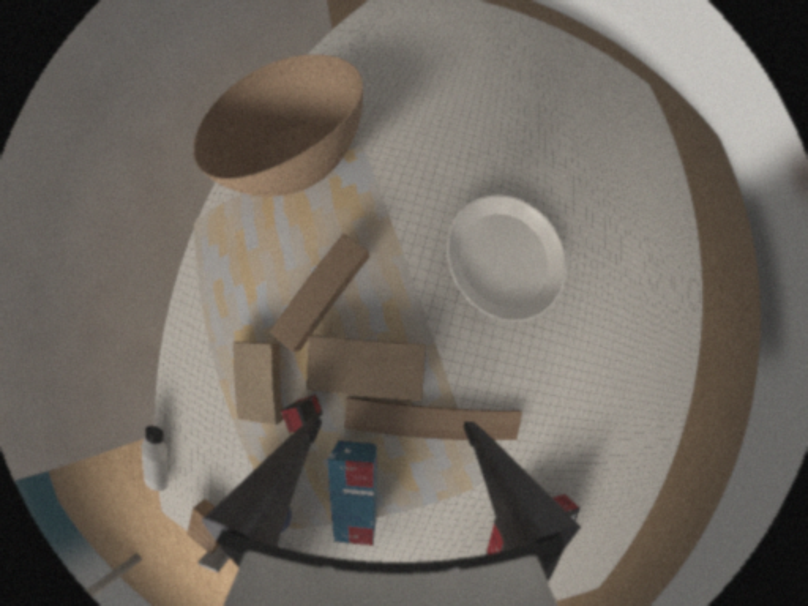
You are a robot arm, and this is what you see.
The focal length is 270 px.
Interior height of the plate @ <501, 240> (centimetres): 1.5
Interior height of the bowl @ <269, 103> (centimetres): 9.8
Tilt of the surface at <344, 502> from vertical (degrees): 90
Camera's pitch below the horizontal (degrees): 83
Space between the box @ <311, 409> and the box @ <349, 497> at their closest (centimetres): 3.3
